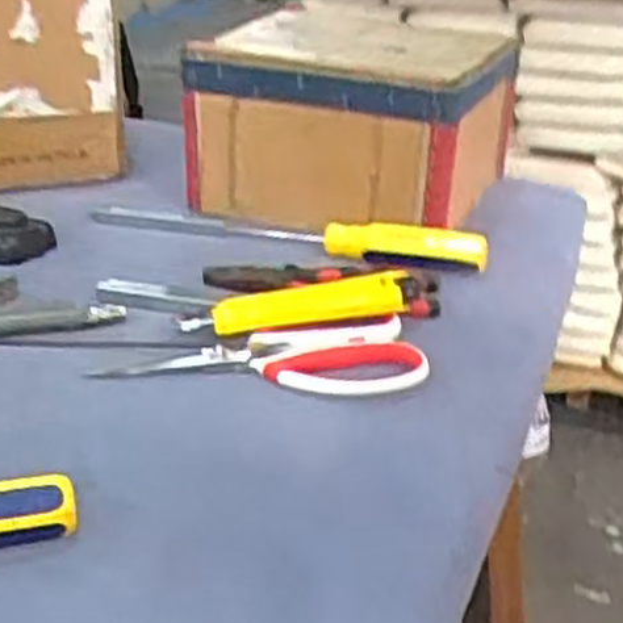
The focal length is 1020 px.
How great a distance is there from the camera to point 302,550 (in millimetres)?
456

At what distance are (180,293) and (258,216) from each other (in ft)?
0.520

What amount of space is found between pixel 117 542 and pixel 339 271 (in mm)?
321

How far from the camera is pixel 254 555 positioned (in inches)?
17.50

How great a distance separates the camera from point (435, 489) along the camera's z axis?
0.508m

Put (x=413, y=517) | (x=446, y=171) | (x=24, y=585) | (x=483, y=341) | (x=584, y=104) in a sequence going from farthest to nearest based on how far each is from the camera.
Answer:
(x=584, y=104) → (x=446, y=171) → (x=483, y=341) → (x=413, y=517) → (x=24, y=585)

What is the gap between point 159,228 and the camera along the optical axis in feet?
2.554

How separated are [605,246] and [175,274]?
3.937 feet

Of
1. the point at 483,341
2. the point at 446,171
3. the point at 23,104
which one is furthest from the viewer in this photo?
the point at 23,104

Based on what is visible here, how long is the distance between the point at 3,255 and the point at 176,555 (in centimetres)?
35.8

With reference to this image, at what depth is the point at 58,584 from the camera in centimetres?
41.5

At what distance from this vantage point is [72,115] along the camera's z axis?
33.47 inches

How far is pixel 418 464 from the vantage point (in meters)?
0.526

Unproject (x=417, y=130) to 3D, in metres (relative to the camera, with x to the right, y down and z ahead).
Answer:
(0.073, -0.125, 0.708)

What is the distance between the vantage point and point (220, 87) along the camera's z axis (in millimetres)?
772

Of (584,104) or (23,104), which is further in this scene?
(584,104)

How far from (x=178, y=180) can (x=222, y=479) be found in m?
0.481

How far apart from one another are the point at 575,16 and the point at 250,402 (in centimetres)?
119.2

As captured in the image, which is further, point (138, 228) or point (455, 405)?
point (138, 228)

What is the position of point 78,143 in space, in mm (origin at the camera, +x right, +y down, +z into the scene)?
(-194, -140, 852)

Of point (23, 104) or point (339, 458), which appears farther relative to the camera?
point (23, 104)

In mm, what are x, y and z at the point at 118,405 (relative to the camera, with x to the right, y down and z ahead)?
(-104, 51, 552)

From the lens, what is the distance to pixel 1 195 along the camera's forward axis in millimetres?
826
